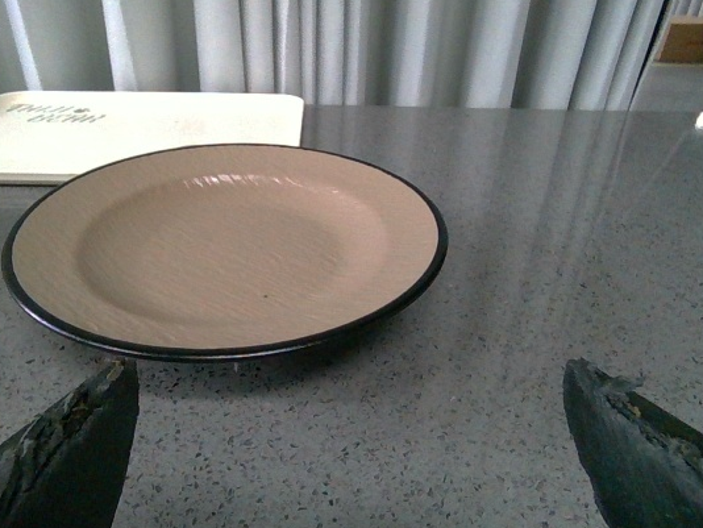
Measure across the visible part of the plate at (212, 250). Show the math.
Physical span ≈ 21.2 cm
Edges: (3, 252), (445, 252)
Apparent span = 445 − 3 = 442 px
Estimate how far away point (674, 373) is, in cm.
25.2
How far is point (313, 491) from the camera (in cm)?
19.4
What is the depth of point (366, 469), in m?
0.20
